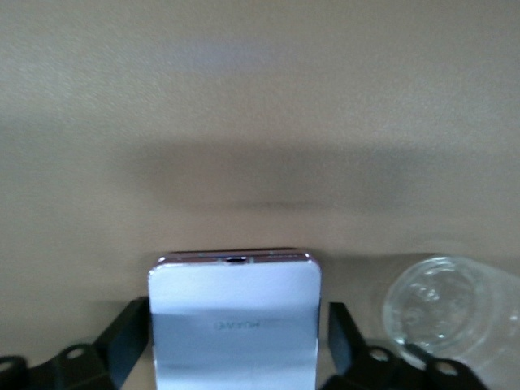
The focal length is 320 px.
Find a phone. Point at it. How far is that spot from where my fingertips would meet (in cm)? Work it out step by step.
Where the fingertips would meet: pixel (241, 310), depth ≈ 16.4 cm
Phone: pixel (234, 322), depth ≈ 13.8 cm
Ahead = object depth - fingertip depth = 13.8 - 16.4 = -2.6 cm
Right of the fingertips ≈ -0.1 cm
Down from the fingertips ≈ -0.4 cm
Straight-line distance = sqrt(ahead^2 + right^2 + down^2) = sqrt((-2.6)^2 + (-0.1)^2 + (-0.4)^2) = 2.6 cm
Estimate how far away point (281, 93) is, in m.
0.133
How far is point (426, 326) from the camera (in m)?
0.166
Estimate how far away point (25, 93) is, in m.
0.122
